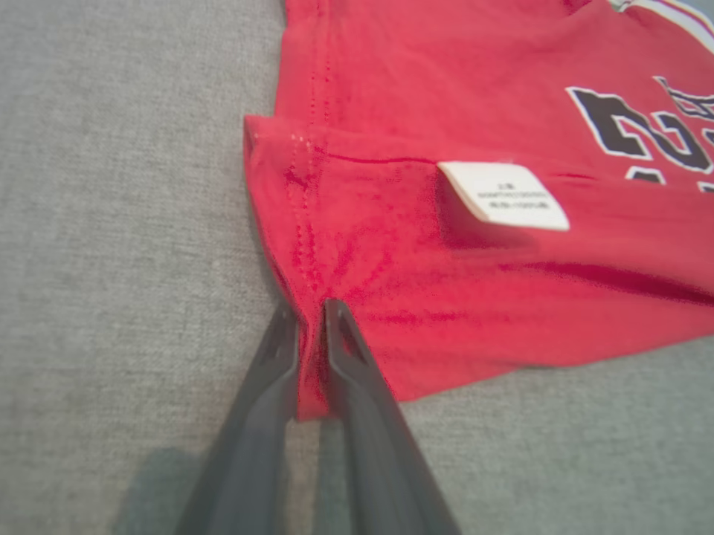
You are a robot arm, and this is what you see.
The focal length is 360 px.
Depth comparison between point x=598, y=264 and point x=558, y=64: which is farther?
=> point x=558, y=64
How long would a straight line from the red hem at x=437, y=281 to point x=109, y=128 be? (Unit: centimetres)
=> 10.7 centimetres
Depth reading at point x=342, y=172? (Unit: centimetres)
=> 11.4 centimetres
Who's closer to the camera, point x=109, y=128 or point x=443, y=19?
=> point x=109, y=128
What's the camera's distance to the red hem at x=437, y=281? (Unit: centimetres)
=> 11.0 centimetres
